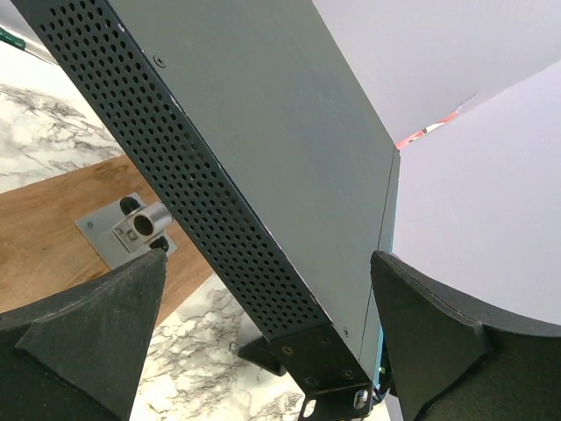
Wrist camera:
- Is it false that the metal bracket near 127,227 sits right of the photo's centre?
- Yes
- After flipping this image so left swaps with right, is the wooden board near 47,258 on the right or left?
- Right
